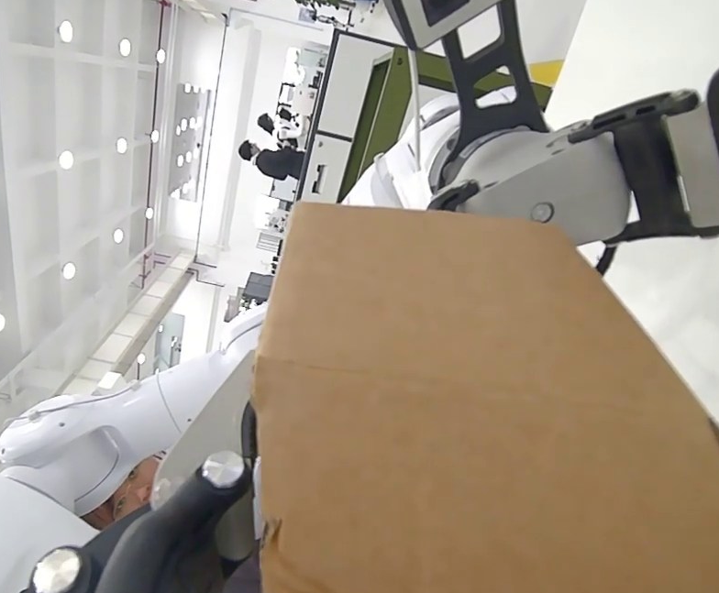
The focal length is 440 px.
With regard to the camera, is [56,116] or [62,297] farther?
[62,297]

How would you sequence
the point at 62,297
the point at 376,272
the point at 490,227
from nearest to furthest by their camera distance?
the point at 376,272
the point at 490,227
the point at 62,297

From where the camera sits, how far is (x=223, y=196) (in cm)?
682.9

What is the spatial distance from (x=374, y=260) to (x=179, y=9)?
344.56 inches

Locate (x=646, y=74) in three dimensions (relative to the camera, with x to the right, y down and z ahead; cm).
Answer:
(26.2, -20.4, 43.8)

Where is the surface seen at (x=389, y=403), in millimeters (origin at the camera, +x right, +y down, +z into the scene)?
(5, 17, 71)

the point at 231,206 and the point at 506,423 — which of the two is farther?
the point at 231,206

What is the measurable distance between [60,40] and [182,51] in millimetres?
2272

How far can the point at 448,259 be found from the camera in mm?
117

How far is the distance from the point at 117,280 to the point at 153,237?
97.6cm

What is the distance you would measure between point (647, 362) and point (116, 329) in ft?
24.050

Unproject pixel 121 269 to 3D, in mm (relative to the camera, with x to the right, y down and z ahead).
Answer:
(-3852, -494, 6642)

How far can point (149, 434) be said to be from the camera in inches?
19.02

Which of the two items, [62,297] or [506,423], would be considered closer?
[506,423]

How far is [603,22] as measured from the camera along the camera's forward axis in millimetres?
512

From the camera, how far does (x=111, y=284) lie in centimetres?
640.1

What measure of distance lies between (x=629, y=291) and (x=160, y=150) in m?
7.895

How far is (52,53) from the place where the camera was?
4.681 metres

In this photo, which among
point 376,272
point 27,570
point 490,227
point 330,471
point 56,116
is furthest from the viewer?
point 56,116

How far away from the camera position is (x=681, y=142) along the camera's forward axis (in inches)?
5.94

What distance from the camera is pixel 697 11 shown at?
1.279 feet

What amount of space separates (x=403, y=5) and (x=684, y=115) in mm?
102

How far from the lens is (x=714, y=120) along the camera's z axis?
5.44 inches
